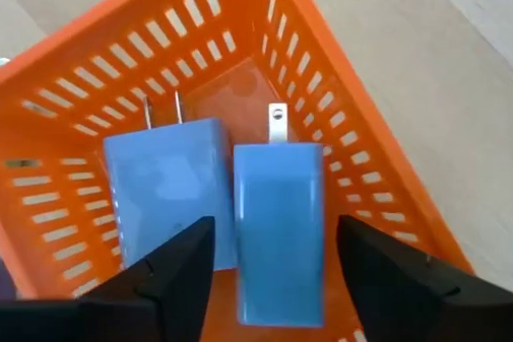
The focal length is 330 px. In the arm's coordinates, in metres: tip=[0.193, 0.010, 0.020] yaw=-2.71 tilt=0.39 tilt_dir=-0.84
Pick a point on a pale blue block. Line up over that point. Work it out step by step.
Pale blue block: at (277, 167)
Going straight down, the gripper lands at: (280, 230)
Gap right in the picture ≈ -0.001 m
Gap up in the picture ≈ 0.020 m
Picture right, in the arm's axes = (cos(yaw), sin(yaw)) = (cos(-2.71), sin(-2.71)) = (-0.908, -0.418)
Picture up, in the arm's axes = (-sin(yaw), cos(yaw)) = (0.418, -0.908)
Move = gap right * picture right + gap up * picture up = -0.001 * (-0.908, -0.418) + 0.020 * (0.418, -0.908) = (0.009, -0.018) m
Target = tip + move = (0.193, 0.010) + (0.009, -0.018) = (0.202, -0.008) m
Length of the move = sqrt(0.009^2 + (-0.018)^2) = 0.02012 m
Lined up to begin with (within 0.02 m)? 0.02012 >= 0.02, so no
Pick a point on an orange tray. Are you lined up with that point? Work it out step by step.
Orange tray: at (242, 50)
Going straight down, the gripper lands at: (280, 230)
Gap right in the picture ≈ -0.017 m
Gap up in the picture ≈ 0.071 m
Picture right, in the arm's axes = (cos(yaw), sin(yaw)) = (cos(-2.71), sin(-2.71)) = (-0.908, -0.418)
Picture up, in the arm's axes = (-sin(yaw), cos(yaw)) = (0.418, -0.908)
Move = gap right * picture right + gap up * picture up = -0.017 * (-0.908, -0.418) + 0.071 * (0.418, -0.908) = (0.045, -0.057) m
Target = tip + move = (0.193, 0.010) + (0.045, -0.057) = (0.238, -0.047) m
Length of the move = sqrt(0.045^2 + (-0.057)^2) = 0.073 m
Lined up (within 0.02 m)? 0.073 >= 0.02, so no
